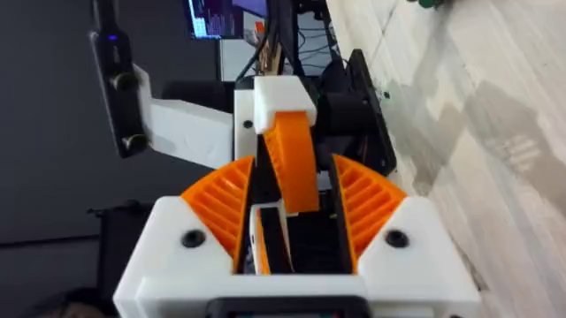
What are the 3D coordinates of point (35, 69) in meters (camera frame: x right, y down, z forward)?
(-1.239, -0.422, 1.595)

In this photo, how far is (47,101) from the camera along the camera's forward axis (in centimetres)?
156.9

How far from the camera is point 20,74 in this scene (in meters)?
1.579

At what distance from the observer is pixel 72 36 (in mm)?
1667

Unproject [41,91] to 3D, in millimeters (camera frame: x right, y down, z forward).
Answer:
(-1196, -309, 1574)

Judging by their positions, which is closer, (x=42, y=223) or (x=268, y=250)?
(x=268, y=250)

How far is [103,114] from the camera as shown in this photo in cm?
159.8

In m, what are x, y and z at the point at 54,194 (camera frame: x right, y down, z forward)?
(-1.063, 0.184, 1.478)

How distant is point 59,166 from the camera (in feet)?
4.957

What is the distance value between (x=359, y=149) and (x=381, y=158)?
0.064 metres

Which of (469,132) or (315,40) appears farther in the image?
(315,40)

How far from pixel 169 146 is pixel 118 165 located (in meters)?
1.424

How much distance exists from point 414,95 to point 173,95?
264 millimetres

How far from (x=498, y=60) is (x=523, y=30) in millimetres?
27

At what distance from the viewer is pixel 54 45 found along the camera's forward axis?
1.639 metres

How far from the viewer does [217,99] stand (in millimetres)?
353

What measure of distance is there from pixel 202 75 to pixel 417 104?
1.564m

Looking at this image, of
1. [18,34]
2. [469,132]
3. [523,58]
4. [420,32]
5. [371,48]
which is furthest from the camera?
[18,34]

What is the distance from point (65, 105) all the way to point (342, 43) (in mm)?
1558

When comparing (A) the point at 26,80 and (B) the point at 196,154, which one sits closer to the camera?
(B) the point at 196,154

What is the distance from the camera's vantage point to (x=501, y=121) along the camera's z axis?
24.8 centimetres

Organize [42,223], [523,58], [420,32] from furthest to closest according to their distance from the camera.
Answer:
1. [42,223]
2. [420,32]
3. [523,58]

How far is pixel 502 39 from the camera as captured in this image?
243mm
